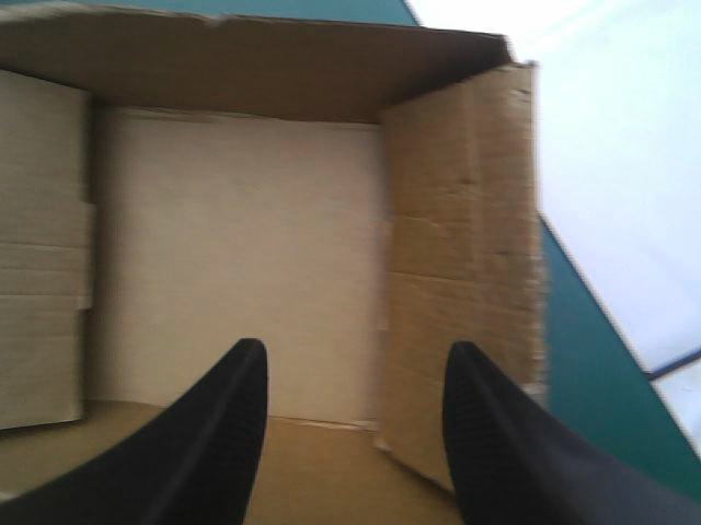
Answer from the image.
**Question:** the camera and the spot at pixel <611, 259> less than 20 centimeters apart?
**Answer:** No.

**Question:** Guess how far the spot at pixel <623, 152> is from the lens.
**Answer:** 31.3 centimeters, roughly.

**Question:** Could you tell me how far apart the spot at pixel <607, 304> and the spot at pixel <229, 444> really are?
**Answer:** Close to 27.5 centimeters.

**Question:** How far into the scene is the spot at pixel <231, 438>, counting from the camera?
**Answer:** That's 9.1 centimeters.

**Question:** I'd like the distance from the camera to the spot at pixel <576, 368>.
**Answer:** That's 30.5 centimeters.

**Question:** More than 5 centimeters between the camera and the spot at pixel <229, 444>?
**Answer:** Yes.

